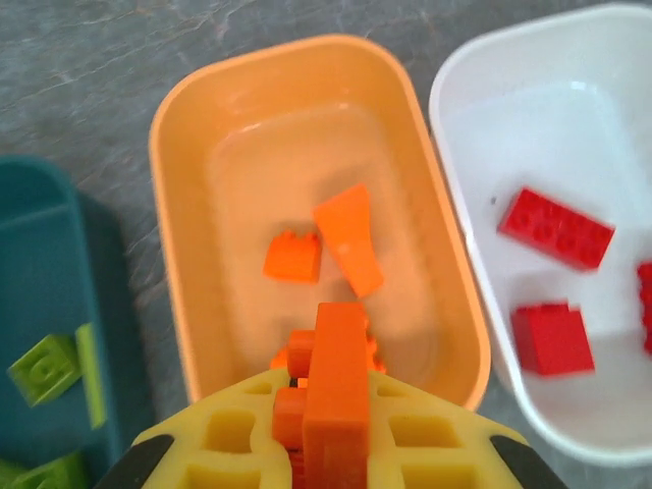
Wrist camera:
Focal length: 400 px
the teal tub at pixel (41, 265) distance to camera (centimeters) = 30.0
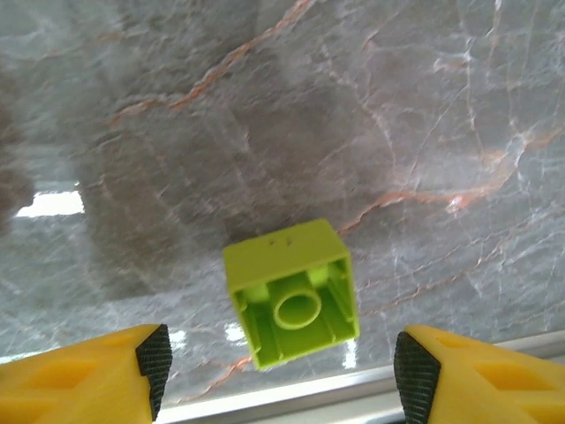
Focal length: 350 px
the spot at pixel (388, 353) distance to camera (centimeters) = 14.8
